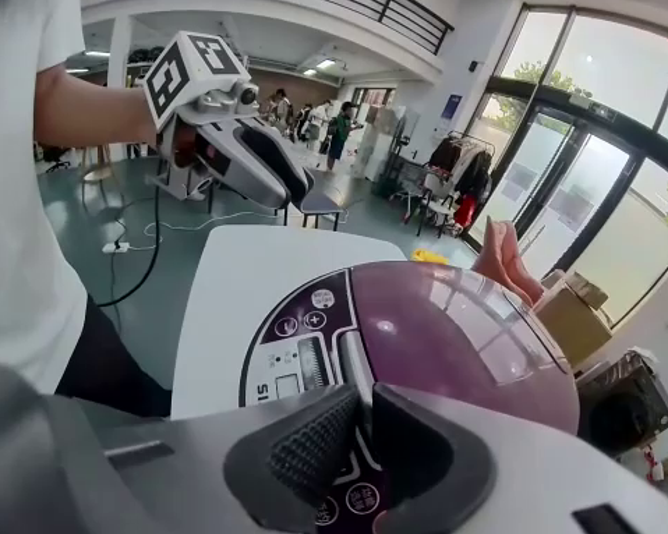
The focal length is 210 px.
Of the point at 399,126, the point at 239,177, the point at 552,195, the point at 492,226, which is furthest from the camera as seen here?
the point at 399,126

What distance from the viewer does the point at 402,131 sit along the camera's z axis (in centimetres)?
345.5

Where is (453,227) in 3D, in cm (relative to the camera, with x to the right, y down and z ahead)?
(190.2, -65.9, 303.7)

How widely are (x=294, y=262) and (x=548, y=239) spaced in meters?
3.118

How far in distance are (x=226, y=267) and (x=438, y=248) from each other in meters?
2.751

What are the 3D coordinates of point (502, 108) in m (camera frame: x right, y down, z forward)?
(2.524, -2.605, 2.270)

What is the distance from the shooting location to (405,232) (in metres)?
2.811

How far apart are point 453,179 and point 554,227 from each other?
1.524 meters

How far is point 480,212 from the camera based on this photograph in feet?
9.289

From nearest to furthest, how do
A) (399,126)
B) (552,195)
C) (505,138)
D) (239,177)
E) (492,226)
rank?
(239,177) < (492,226) < (552,195) < (505,138) < (399,126)

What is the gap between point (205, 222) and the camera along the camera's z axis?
194.2 centimetres

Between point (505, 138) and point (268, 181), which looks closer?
point (268, 181)

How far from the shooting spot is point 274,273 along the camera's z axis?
1.590ft

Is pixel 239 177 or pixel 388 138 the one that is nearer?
pixel 239 177

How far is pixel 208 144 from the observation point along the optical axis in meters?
0.153

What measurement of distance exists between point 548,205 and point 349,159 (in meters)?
4.447

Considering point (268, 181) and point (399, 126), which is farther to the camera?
point (399, 126)

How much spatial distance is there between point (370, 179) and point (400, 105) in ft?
6.353

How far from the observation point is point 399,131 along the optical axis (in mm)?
3454

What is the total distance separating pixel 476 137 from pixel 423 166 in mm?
1079

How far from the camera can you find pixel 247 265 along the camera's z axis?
0.486 meters

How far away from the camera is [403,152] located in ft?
12.836

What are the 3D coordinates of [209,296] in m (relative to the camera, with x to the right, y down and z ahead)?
(-0.246, 0.054, 0.394)
